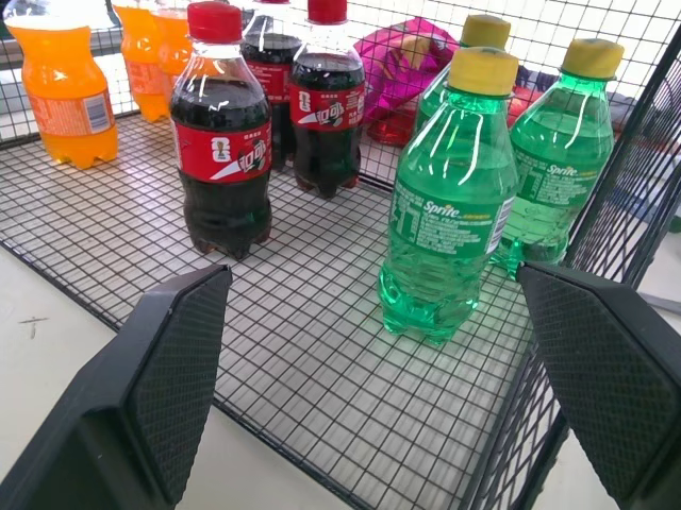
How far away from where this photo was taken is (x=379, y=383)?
0.794 ft

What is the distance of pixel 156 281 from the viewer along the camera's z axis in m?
0.28

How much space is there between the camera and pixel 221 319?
0.09 meters

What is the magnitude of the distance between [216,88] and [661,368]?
25.3cm

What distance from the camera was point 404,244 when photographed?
0.23m

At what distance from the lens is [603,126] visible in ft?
0.88

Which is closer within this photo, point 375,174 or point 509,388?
point 509,388

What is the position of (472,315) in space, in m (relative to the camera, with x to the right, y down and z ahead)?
(0.096, 0.044, 0.295)

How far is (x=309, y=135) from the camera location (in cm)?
34.8

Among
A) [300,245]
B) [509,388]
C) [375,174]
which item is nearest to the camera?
[509,388]

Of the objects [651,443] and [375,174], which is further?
[375,174]

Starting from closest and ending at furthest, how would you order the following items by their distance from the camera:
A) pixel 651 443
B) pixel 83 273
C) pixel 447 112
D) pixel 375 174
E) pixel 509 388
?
pixel 651 443, pixel 447 112, pixel 509 388, pixel 83 273, pixel 375 174

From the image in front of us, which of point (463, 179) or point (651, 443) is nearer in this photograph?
point (651, 443)

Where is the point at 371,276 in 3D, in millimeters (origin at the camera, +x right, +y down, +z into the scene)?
(27, 18, 317)

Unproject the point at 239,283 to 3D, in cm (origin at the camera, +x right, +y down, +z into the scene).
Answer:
(-6.8, 2.1, 29.4)

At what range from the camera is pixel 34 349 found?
0.763 ft

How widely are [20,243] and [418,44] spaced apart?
0.45 m

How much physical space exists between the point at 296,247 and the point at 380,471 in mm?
182

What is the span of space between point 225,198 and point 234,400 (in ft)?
0.44

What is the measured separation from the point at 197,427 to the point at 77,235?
0.29m

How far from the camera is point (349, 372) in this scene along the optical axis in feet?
0.80

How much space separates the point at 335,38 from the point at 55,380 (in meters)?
0.29

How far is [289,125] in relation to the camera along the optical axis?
1.269 ft
